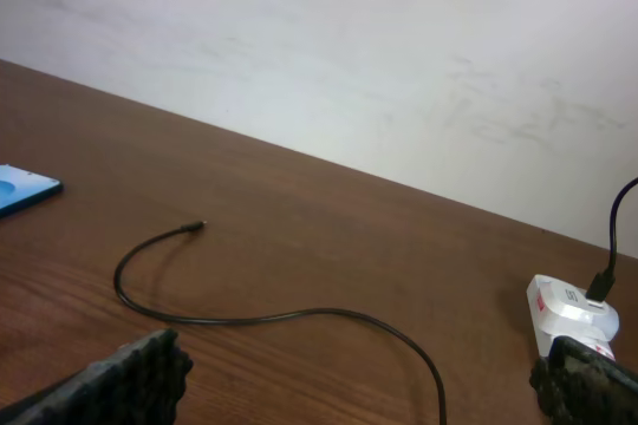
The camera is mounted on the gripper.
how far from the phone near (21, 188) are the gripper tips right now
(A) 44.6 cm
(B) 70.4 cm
(A)
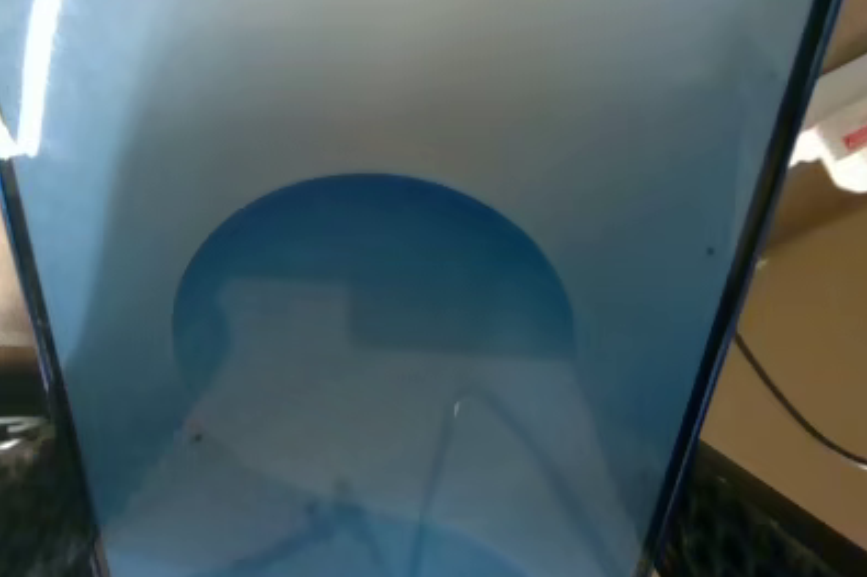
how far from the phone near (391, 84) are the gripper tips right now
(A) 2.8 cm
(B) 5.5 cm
(B)
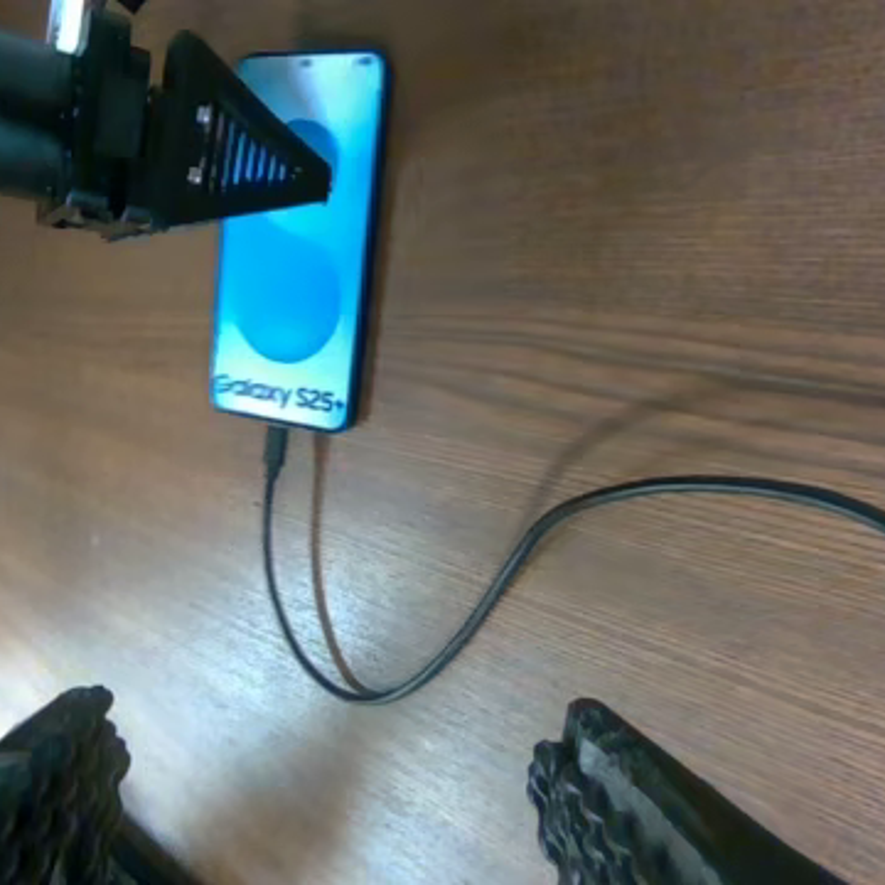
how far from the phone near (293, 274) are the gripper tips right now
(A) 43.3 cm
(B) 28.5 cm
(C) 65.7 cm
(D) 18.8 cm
(B)
